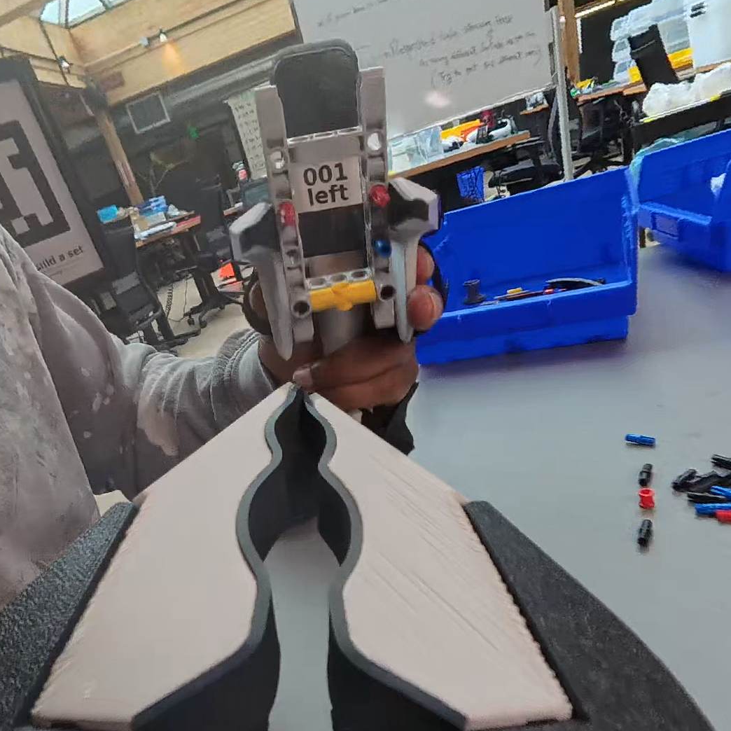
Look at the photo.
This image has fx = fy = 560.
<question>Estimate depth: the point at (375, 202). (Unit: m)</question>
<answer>0.200 meters.</answer>
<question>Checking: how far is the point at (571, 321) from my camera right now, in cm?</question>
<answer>51.4 centimeters.</answer>
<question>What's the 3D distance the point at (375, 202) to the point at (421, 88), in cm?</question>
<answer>246.9 centimeters.</answer>
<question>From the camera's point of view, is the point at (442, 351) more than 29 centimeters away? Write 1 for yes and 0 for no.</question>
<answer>1</answer>
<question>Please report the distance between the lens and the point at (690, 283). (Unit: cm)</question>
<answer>60.6 centimeters.</answer>
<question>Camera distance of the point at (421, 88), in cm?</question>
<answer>244.9 centimeters.</answer>
